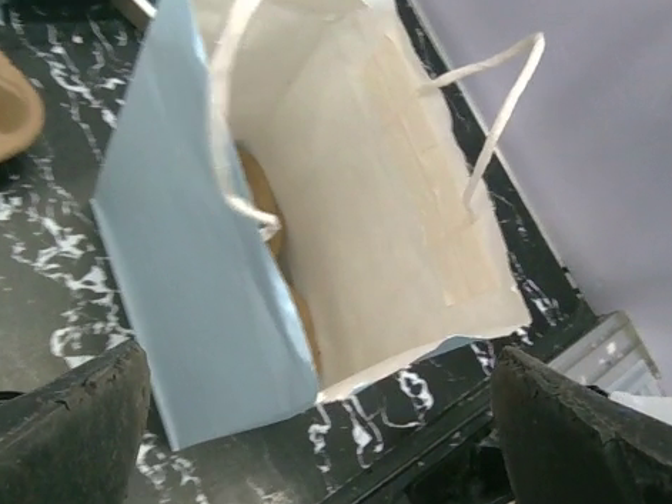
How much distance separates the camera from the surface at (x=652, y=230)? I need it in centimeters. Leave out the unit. 68.7
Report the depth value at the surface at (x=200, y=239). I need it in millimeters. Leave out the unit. 320
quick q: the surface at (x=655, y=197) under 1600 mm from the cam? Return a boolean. True
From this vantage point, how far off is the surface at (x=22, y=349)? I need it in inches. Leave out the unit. 16.9
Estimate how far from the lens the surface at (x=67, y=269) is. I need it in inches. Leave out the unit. 18.3
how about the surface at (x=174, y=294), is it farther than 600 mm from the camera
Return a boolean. False
